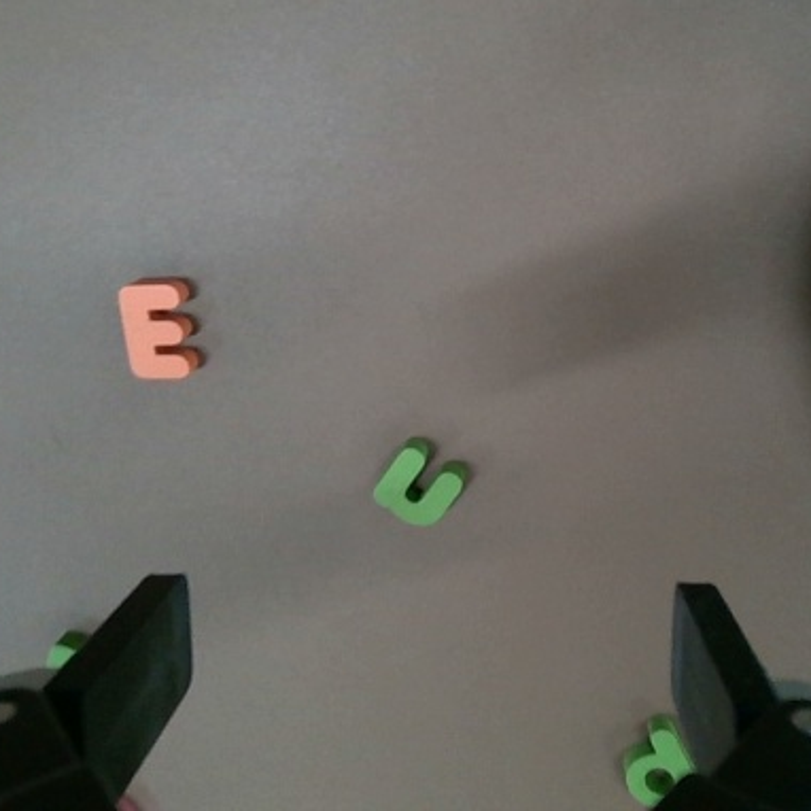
Input: How far is the loose green letter from the end effector fingertips?
Output: 113 mm
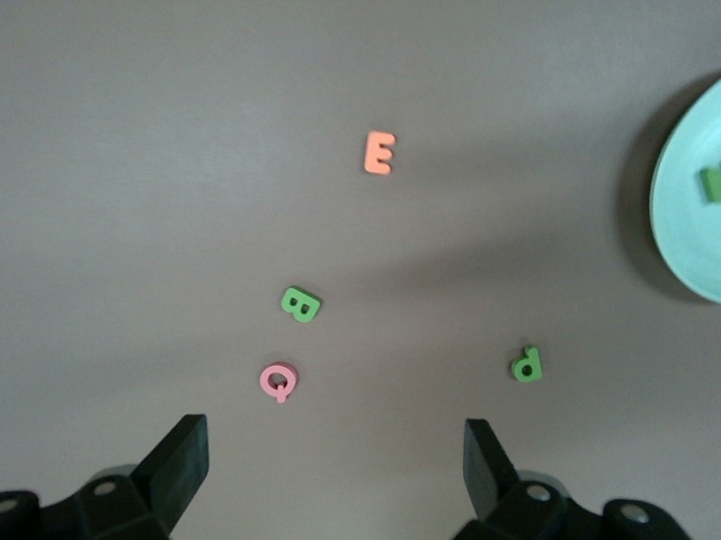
Input: How far is the mint green plate at (687, 225) from the end effector fingertips?
Output: 364 mm
